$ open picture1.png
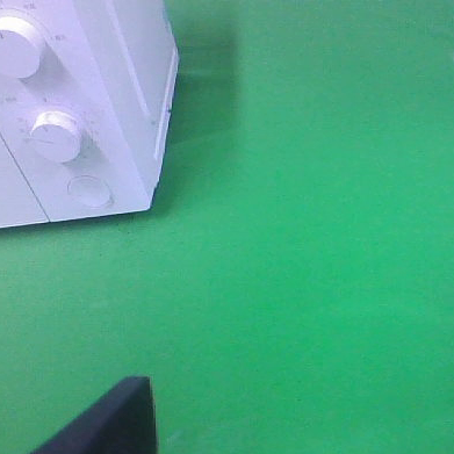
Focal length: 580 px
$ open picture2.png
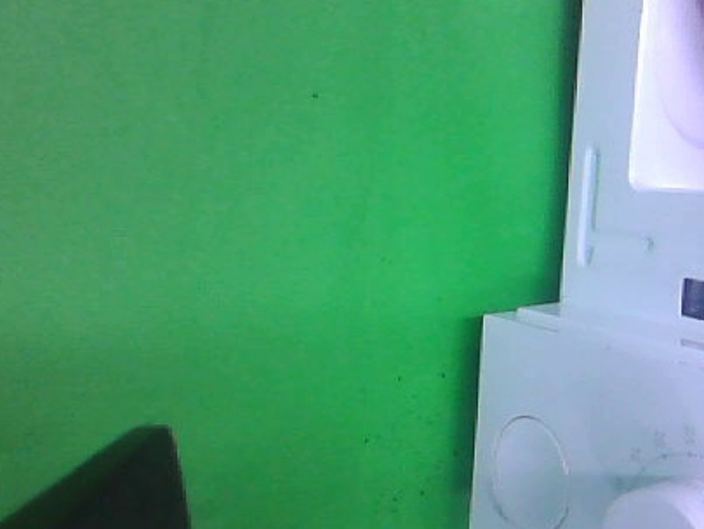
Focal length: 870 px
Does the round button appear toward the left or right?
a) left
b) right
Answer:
b
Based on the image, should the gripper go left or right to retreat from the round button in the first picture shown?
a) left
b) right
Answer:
b
